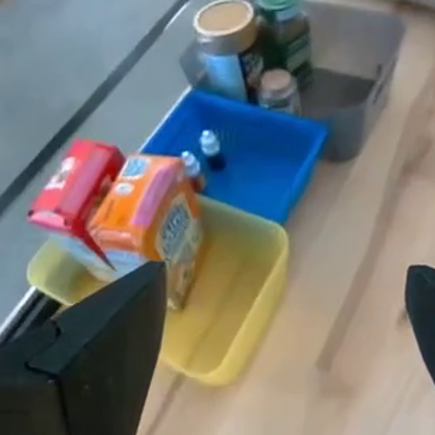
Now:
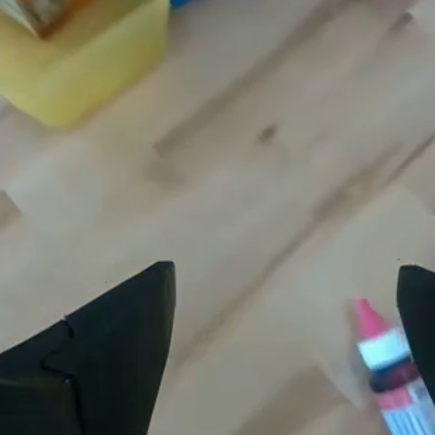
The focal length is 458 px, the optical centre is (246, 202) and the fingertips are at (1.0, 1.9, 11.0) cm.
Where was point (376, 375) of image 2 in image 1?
out of view
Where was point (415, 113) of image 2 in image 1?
out of view
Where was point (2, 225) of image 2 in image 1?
out of view
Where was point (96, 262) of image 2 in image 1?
out of view
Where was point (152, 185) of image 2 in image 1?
[329, 403]
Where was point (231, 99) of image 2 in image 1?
[358, 299]
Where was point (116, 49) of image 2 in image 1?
[263, 302]
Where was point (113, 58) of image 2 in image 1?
[261, 307]
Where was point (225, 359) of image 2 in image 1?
out of view
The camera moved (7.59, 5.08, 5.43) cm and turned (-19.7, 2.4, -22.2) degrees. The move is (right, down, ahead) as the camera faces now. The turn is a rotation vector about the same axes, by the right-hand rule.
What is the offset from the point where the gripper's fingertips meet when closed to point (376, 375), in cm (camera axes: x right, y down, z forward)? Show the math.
Same point in image 1: out of view, so can't triangulate
Depth ≈ 26.0 cm
Right of the camera = (x − centre x) × depth / focal length = (376 − 246) × 26.0 / 458 = 7.4 cm
Down from the camera = (y − centre y) × depth / focal length = (375 − 202) × 26.0 / 458 = 9.8 cm
From the fingertips = (right, down, depth) − fingertips = (7.4, 9.8, 26.0) − (1.0, 1.9, 11.0) = (6.4, 7.9, 15.0) cm
If I closed now, would that point be between the fingertips? no
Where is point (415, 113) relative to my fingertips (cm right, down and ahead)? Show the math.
Same point in image 1: out of view, so can't triangulate
Depth ≈ 33.4 cm
Right of the camera ≈ 12.5 cm
Down from the camera ≈ -6.6 cm
From the fingertips = (right, down, depth) − fingertips = (12.5, -6.6, 33.4) − (1.0, 1.9, 11.0) = (11.5, -8.5, 22.4) cm
If I closed now, would that point be between the fingertips? no
